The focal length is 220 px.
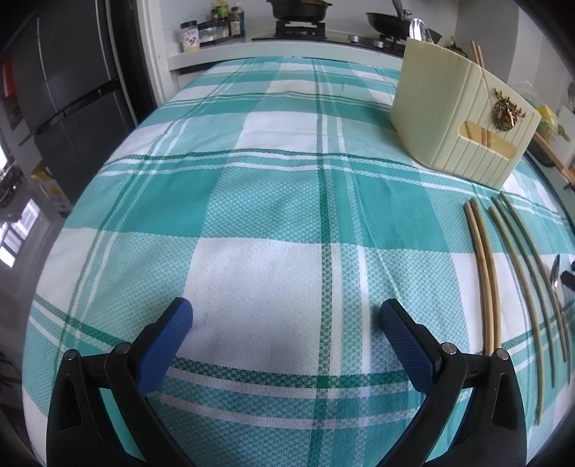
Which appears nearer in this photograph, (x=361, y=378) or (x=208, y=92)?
(x=361, y=378)

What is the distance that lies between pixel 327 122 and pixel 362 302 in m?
0.199

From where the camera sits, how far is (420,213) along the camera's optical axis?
150 mm

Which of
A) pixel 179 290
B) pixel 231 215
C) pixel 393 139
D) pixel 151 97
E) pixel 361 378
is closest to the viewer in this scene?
pixel 361 378

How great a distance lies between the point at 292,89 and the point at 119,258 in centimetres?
32.5

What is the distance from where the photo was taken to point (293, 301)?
112 mm

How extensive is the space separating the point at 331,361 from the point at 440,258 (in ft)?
0.332

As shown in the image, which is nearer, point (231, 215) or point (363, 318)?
point (363, 318)

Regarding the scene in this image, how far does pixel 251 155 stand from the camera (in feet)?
0.603

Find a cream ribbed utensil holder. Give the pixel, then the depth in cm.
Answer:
[456,119], 13.2 cm

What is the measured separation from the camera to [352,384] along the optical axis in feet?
0.282

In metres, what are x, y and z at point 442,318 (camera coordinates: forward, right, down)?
(0.103, 0.095, 0.049)

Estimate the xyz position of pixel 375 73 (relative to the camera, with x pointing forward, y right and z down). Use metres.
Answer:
(0.419, 0.230, -0.422)

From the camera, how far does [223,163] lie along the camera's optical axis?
0.178 meters

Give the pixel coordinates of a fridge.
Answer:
(60, 100)

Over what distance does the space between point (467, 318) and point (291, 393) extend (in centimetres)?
11.7

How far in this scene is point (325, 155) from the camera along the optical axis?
0.185m

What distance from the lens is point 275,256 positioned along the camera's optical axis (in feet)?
0.418

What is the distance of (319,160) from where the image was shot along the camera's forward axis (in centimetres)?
18.0
